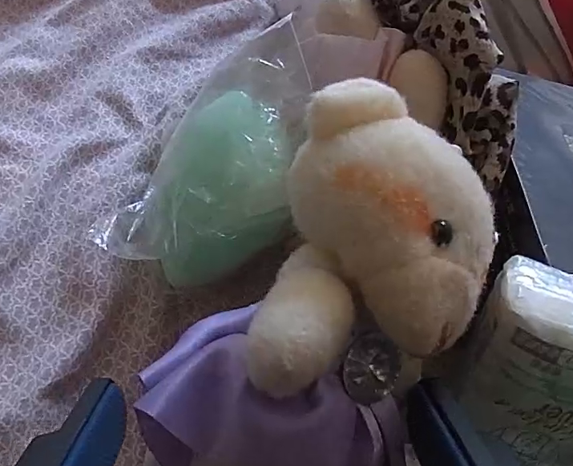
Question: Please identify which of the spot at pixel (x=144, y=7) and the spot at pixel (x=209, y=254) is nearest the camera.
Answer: The spot at pixel (x=209, y=254) is closer to the camera.

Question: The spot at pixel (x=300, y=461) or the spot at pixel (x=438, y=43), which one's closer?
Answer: Pretty sure it's the spot at pixel (x=300, y=461).

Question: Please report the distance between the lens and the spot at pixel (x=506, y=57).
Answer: Its depth is about 18.6cm.

